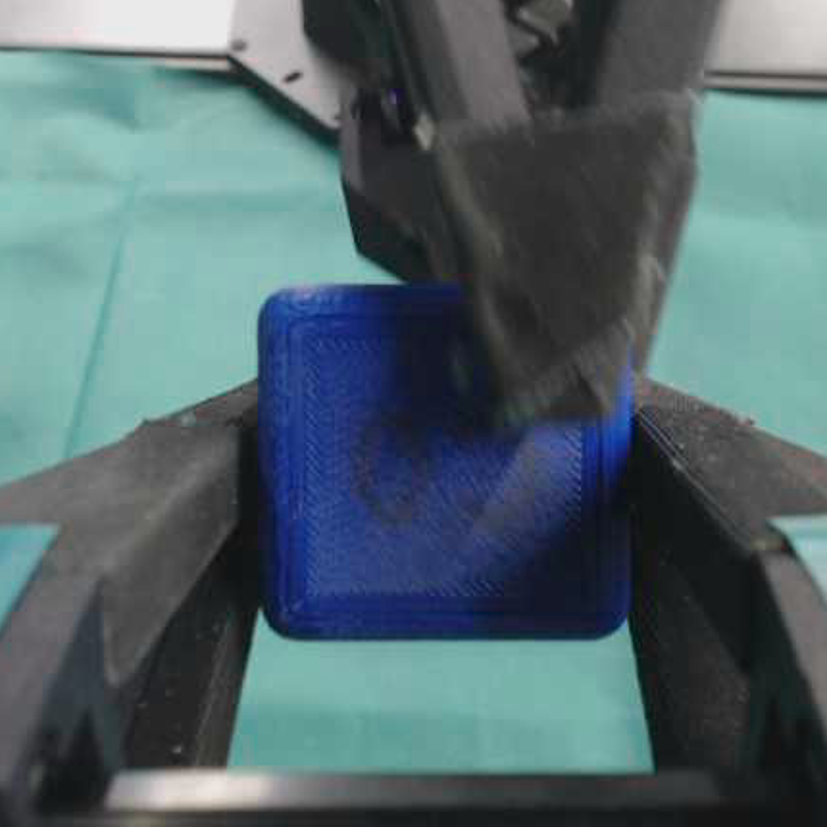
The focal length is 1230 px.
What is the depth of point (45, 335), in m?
0.551
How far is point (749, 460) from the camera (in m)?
0.124
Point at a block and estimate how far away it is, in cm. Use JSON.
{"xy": [404, 501], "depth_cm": 14.0}
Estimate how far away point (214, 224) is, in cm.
59.6
